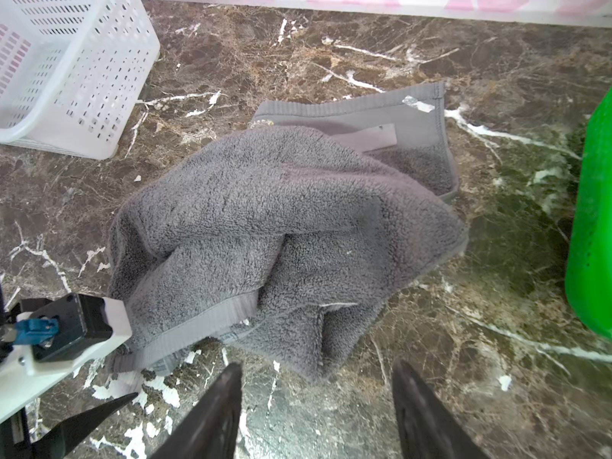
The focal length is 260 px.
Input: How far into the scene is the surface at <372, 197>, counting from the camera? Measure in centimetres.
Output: 17.0 centimetres
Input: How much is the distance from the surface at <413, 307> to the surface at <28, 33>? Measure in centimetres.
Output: 73.6 centimetres
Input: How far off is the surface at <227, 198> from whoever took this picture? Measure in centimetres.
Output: 20.3 centimetres
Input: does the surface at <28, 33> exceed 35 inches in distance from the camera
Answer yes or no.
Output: no
